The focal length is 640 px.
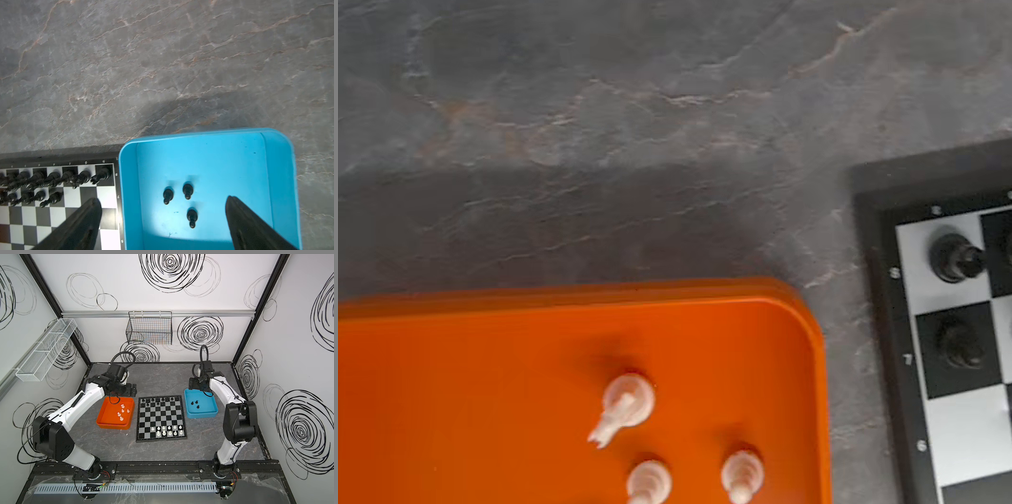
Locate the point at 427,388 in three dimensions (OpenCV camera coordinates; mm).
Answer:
(-85, 46, 273)

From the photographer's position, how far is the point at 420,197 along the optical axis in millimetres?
276

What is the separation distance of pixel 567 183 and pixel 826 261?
104 mm

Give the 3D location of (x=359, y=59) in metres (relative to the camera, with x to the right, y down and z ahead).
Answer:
(-0.111, -0.068, 0.277)

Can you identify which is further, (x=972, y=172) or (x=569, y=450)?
(x=569, y=450)

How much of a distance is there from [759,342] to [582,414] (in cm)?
7.0

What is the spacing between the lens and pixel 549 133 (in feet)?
0.877

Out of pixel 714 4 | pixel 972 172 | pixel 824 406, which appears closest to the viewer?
pixel 824 406

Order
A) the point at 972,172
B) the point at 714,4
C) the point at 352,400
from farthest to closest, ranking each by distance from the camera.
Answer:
the point at 352,400
the point at 714,4
the point at 972,172

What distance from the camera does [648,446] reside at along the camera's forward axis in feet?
0.853

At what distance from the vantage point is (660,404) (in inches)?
10.19

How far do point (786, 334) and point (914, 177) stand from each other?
0.079 metres

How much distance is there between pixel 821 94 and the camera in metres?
0.250

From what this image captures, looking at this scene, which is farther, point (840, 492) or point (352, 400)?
point (352, 400)

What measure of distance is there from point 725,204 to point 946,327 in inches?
3.83

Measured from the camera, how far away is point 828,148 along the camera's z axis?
25.0 centimetres

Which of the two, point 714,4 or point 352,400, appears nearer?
point 714,4

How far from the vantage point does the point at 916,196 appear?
0.754 ft

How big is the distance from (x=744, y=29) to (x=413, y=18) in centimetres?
12.2

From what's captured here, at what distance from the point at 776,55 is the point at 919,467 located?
161mm

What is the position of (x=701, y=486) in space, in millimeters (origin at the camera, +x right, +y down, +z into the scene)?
(13, 84, 257)

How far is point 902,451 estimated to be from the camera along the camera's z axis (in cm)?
23.5

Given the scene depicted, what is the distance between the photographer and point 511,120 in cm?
27.0
